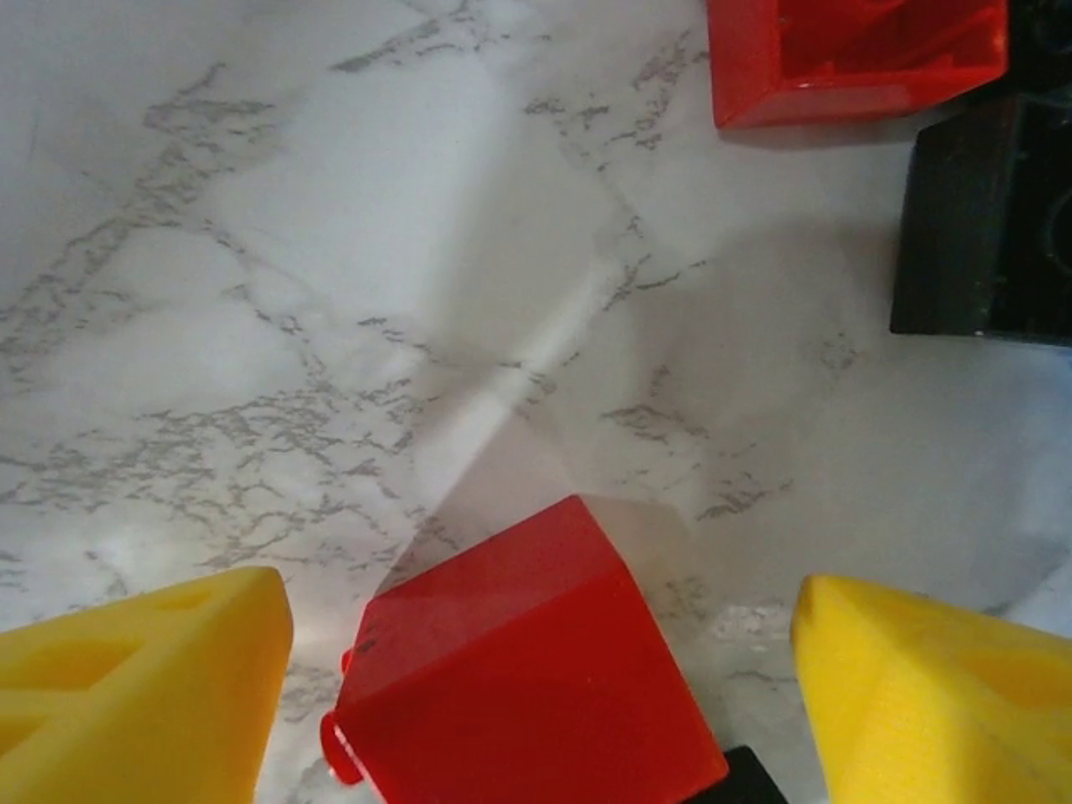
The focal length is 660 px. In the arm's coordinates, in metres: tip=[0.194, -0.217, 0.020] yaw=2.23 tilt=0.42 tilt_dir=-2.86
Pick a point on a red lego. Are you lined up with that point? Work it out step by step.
Red lego: at (515, 677)
Going straight down, the gripper lands at: (540, 603)
Offset right in the picture ~ -0.006 m
Offset up in the picture ~ 0.001 m
Picture right, in the arm's axes = (cos(yaw), sin(yaw)) = (cos(2.23), sin(2.23)) = (-0.612, 0.790)
Picture up, in the arm's axes = (-sin(yaw), cos(yaw)) = (-0.790, -0.612)
Move = offset right * picture right + offset up * picture up = -0.006 * (-0.612, 0.790) + 0.001 * (-0.790, -0.612) = (0.003, -0.005) m
New position = tip + move = (0.194, -0.217) + (0.003, -0.005) = (0.197, -0.222) m
Distance to move = sqrt(0.003**2 + (-0.005)**2) = 0.006 m
Lined up (within 0.02 m)? 0.006 < 0.02, so yes
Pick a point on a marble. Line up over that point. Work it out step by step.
Marble: at (441, 268)
Going straight down, the gripper lands at: (540, 603)
Offset right in the picture ~ -0.014 m
Offset up in the picture ~ 0.049 m
Picture right, in the arm's axes = (cos(yaw), sin(yaw)) = (cos(2.23), sin(2.23)) = (-0.612, 0.790)
Picture up, in the arm's axes = (-sin(yaw), cos(yaw)) = (-0.790, -0.612)
Move = offset right * picture right + offset up * picture up = -0.014 * (-0.612, 0.790) + 0.049 * (-0.790, -0.612) = (-0.030, -0.041) m
New position = tip + move = (0.194, -0.217) + (-0.030, -0.041) = (0.164, -0.258) m
Distance to move = sqrt((-0.030)**2 + (-0.041)**2) = 0.051 m
Lined up before the move (within 0.02 m)? 0.051 >= 0.02, so no
